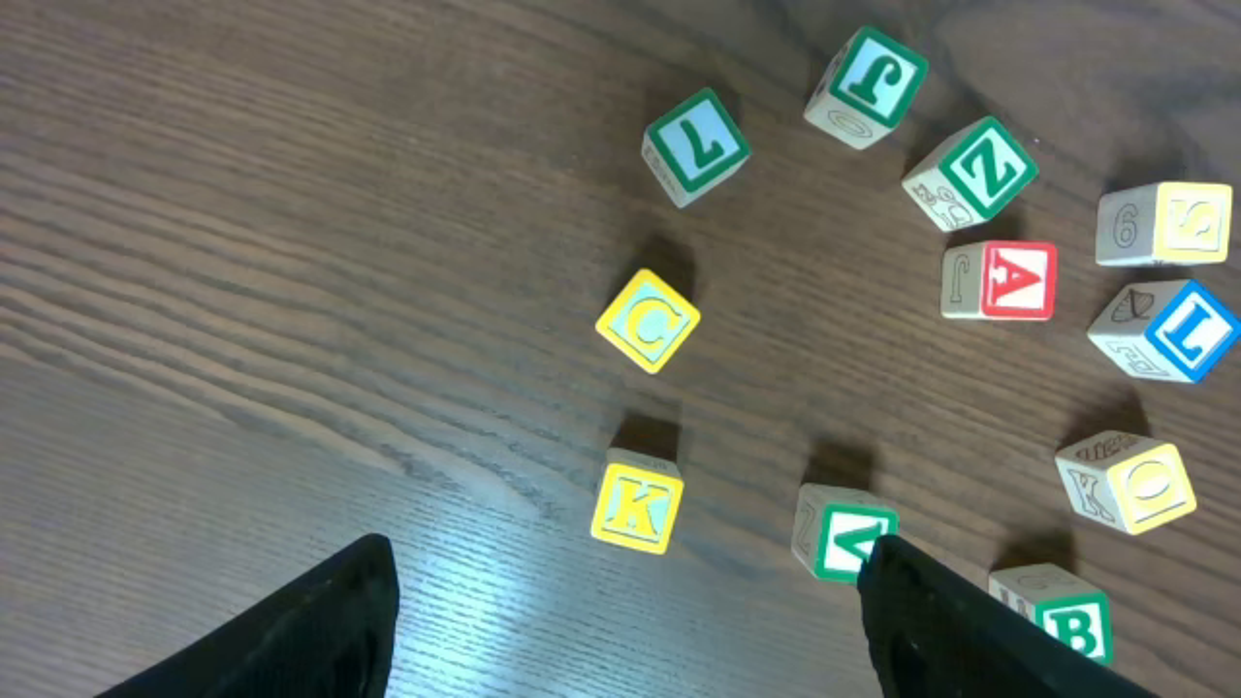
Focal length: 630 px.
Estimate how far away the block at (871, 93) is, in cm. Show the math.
Physical size ≈ 3.4 cm
Edge pixels: (828, 67), (904, 113)
Size in the image = √((904 - 828)² + (113 - 67)²) = 89 px
Distance from the camera = focal length · physical size / size in the image = 630 · 3.4 / 89 = 24.1 cm
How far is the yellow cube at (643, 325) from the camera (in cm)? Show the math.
Physical size ≈ 3.1 cm
Edge pixels: (622, 352), (674, 289)
Size in the image = √((674 - 622)² + (352 - 289)²) = 82 px
Distance from the camera = focal length · physical size / size in the image = 630 · 3.1 / 82 = 23.8 cm
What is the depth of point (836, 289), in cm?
27.1
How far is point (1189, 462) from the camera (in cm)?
27.9
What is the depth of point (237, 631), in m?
0.065
